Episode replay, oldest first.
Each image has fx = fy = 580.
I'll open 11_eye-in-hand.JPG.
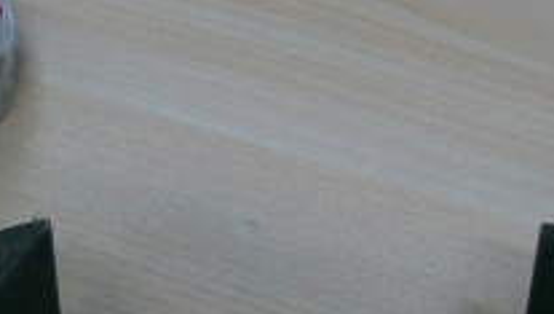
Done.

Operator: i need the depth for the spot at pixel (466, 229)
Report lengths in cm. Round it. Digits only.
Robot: 12
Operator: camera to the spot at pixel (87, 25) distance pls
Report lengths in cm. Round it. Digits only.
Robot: 14
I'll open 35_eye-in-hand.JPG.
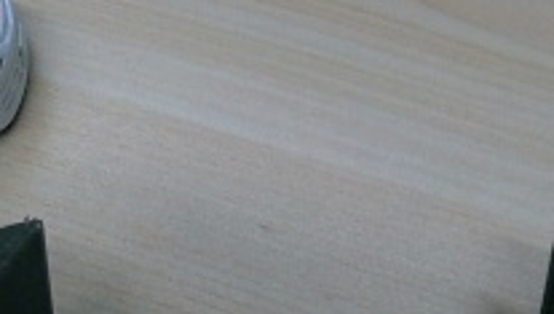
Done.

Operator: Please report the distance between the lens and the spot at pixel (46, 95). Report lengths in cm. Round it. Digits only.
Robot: 13
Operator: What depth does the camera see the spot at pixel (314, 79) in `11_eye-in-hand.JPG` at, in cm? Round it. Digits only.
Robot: 13
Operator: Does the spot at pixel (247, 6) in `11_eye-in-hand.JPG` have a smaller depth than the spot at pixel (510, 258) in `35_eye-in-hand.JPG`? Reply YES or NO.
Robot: NO.
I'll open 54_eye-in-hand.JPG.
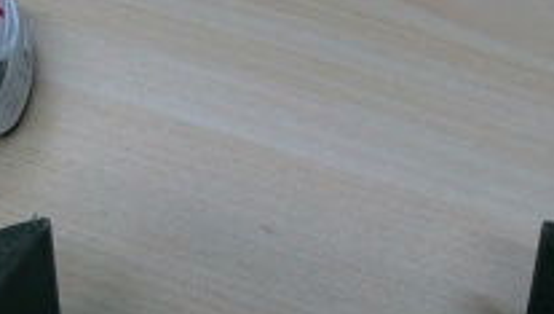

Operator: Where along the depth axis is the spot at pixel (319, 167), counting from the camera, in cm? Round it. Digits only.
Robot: 12
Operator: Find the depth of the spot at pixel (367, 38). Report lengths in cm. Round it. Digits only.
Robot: 14
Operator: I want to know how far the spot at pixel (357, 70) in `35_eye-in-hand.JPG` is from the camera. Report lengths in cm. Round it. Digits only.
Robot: 13
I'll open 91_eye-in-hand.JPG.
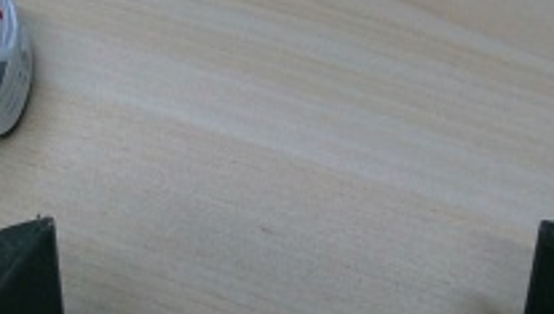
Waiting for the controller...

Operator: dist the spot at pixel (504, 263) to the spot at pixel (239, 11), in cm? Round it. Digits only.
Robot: 8
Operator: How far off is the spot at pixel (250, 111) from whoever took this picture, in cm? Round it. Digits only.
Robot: 13
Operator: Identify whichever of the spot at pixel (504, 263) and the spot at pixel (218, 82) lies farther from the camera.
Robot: spot at pixel (218, 82)
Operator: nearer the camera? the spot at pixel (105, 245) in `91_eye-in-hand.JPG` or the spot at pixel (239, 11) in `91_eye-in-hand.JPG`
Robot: spot at pixel (105, 245) in `91_eye-in-hand.JPG`
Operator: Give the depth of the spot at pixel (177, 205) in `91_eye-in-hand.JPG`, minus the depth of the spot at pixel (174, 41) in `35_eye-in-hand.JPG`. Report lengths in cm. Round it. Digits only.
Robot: -2
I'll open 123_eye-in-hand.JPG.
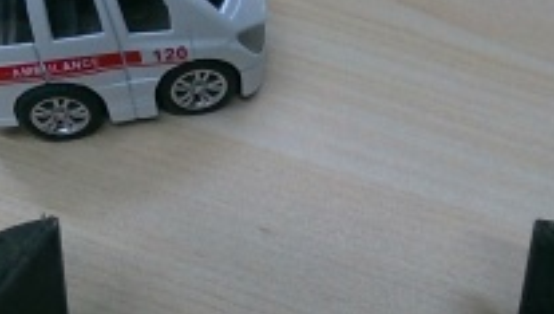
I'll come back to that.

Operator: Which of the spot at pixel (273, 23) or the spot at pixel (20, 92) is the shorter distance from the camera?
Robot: spot at pixel (20, 92)
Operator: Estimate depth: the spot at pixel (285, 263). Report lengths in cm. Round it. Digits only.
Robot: 11
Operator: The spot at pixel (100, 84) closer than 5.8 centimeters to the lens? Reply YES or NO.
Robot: NO.
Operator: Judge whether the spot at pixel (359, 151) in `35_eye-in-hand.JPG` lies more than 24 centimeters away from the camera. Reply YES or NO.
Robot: NO.
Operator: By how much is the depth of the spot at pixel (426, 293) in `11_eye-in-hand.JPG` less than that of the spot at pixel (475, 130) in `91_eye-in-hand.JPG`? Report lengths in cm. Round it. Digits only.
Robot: 2
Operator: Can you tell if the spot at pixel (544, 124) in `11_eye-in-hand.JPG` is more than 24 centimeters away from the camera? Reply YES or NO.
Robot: NO.
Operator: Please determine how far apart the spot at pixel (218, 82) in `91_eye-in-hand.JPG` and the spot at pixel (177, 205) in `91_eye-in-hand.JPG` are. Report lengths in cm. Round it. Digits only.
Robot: 3
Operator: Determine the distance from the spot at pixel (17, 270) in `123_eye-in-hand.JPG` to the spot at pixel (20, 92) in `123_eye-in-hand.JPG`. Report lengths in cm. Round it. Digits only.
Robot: 5
